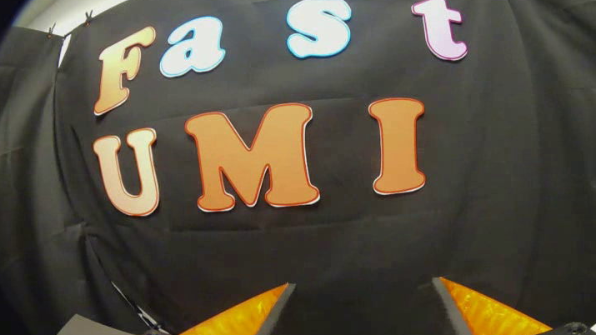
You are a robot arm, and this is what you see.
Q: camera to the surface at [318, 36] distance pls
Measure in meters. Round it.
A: 0.79 meters
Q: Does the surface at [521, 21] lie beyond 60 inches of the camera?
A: No
